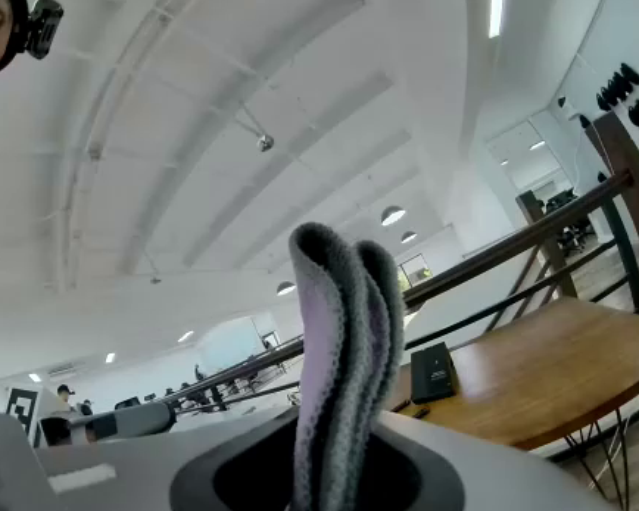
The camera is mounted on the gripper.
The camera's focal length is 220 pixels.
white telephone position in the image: No white telephone in this image
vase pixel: No vase in view
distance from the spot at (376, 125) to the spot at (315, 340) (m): 4.9
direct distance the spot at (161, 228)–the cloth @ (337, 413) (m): 5.1
